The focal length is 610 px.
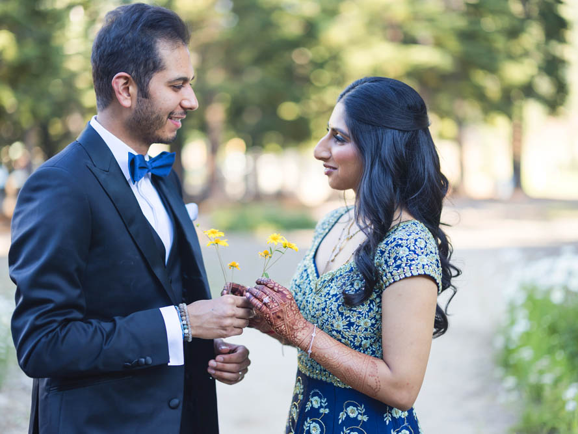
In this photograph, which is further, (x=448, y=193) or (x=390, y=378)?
(x=448, y=193)

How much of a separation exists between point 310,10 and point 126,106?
23.9 m

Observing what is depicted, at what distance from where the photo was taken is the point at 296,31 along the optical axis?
2531cm

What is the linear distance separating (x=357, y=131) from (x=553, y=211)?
22798 mm

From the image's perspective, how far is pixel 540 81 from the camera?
3204 centimetres

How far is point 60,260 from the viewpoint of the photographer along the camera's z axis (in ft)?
6.10

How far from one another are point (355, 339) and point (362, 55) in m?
20.3

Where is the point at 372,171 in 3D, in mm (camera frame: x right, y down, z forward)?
(316, -173, 2311)

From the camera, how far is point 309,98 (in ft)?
84.0

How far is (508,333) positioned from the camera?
6.38m

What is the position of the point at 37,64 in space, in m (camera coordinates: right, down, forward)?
(-6.83, -4.13, 16.53)

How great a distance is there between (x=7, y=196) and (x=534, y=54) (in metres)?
24.3

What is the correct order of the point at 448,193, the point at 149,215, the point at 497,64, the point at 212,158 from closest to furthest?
1. the point at 149,215
2. the point at 448,193
3. the point at 497,64
4. the point at 212,158

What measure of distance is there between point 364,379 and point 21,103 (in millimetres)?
16343

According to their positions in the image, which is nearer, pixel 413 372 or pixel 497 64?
pixel 413 372

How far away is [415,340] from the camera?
205 centimetres

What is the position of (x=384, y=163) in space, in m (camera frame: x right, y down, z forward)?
(0.36, -0.20, 2.30)

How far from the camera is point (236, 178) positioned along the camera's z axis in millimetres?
52123

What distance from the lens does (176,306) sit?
2.06 metres

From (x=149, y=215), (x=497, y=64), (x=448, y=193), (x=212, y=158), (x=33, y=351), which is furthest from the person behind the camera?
(x=212, y=158)

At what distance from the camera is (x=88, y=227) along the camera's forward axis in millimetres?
1980

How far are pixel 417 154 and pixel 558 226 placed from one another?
17.0 meters

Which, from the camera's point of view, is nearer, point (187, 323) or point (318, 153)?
point (187, 323)
